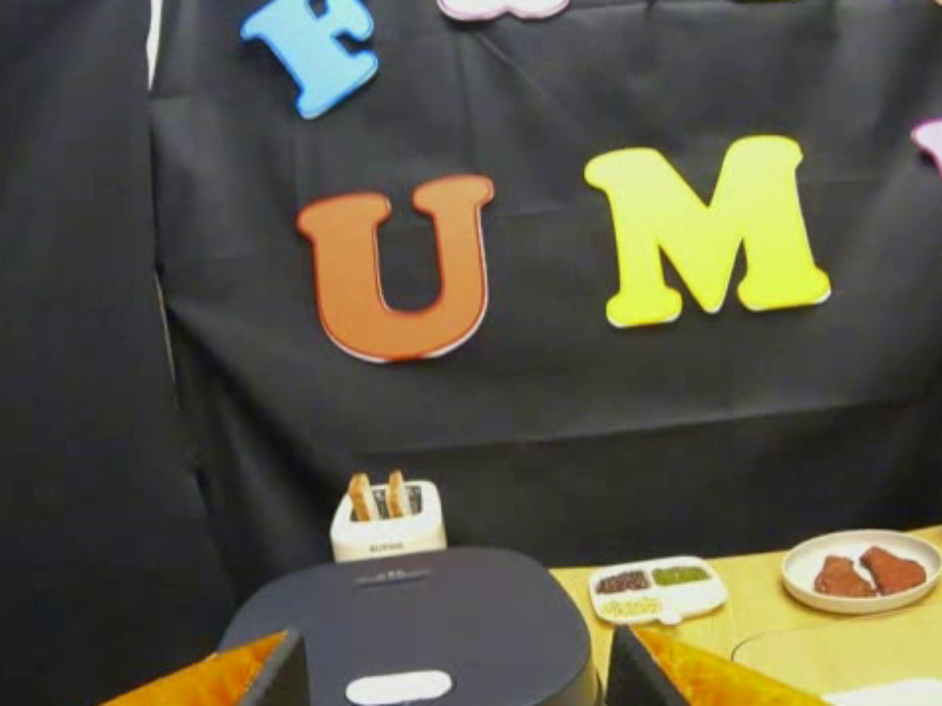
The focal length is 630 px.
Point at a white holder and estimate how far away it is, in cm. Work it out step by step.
Position in the image: (360, 535)
Opposite edges: (330, 527), (442, 513)
Size in pixels = √((442 − 330)² + (527 − 513)²) = 113 px
Actual size ≈ 11.7 cm
Depth = focal length × actual size / size in pixels = 630 × 11.7 / 113 = 65.2 cm
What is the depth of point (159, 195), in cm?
96.4
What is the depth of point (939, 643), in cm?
41.2
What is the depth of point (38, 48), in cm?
71.5
